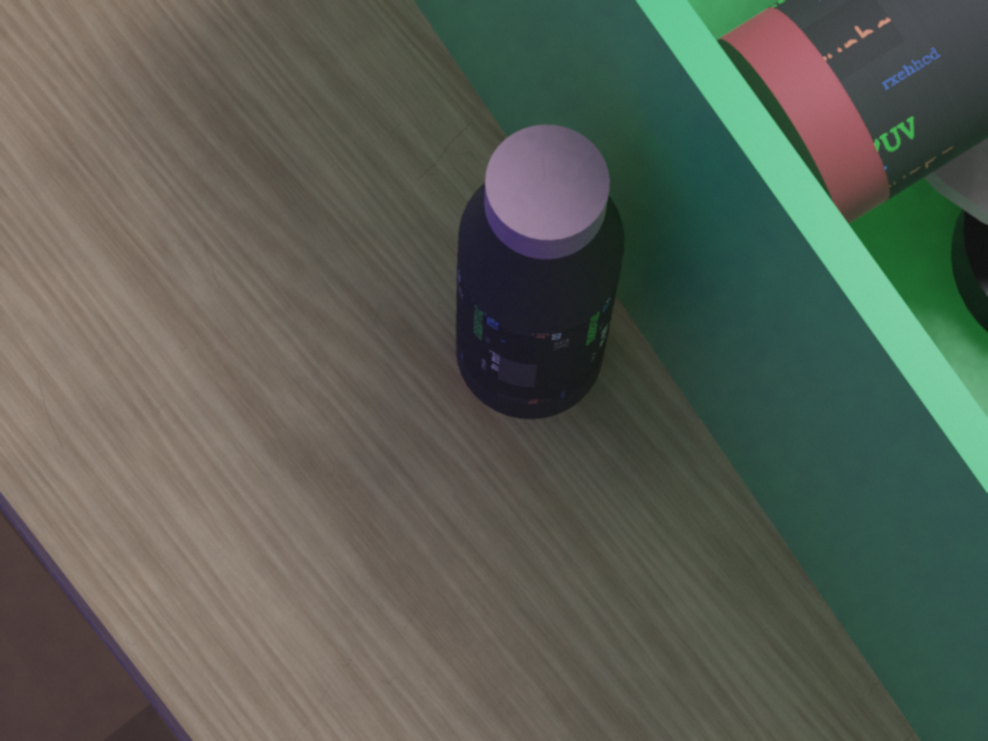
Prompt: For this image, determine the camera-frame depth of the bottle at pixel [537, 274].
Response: 63.4 cm.

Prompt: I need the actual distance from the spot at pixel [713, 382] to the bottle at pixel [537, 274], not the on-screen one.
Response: 8.6 cm.

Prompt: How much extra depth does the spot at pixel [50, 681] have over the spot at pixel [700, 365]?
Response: 85.2 cm.

